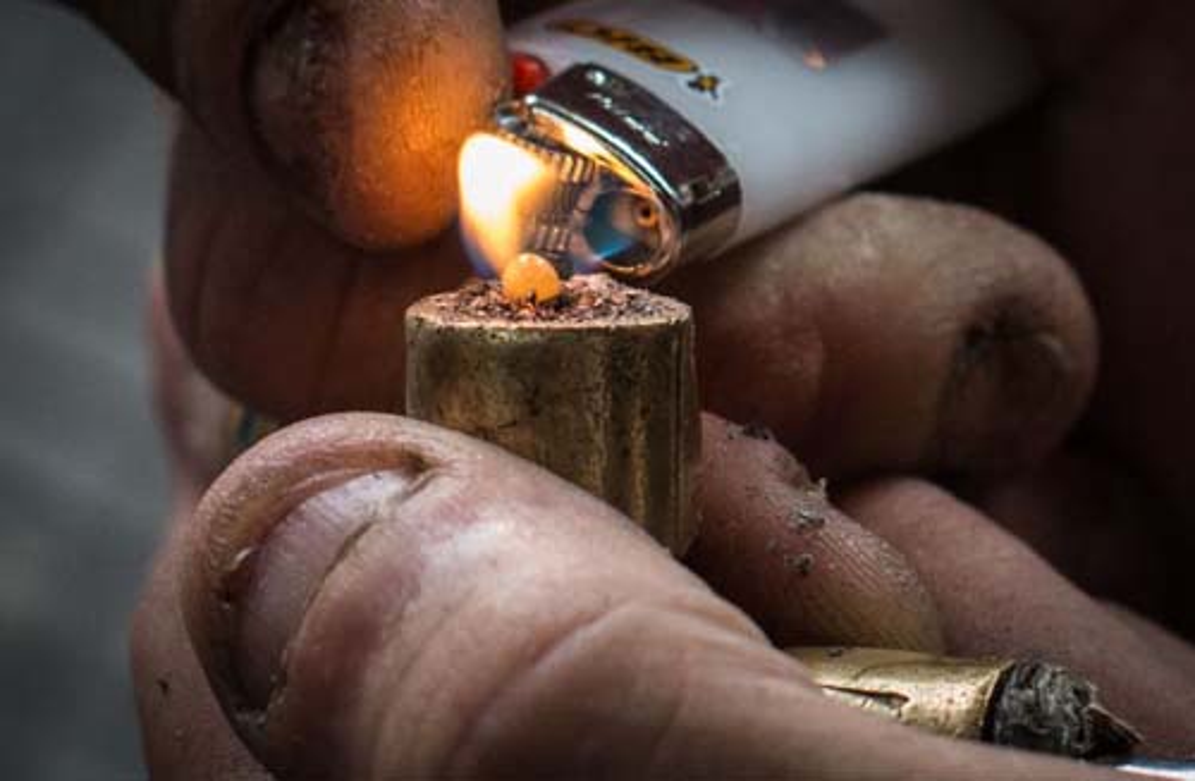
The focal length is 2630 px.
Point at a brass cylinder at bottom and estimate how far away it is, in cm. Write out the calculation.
Pixel: (572, 395)
Endpoints: (407, 326), (699, 450)
Size in the image = sqrt((699 - 407)^2 + (450 - 326)^2) = 317 px
Actual size: about 2.2 cm
Depth = focal length * actual size / size in the image = 2630 * 2.2 / 317 = 18.3 cm
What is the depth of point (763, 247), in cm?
23.9
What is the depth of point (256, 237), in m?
0.233
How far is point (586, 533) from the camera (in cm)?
17.2
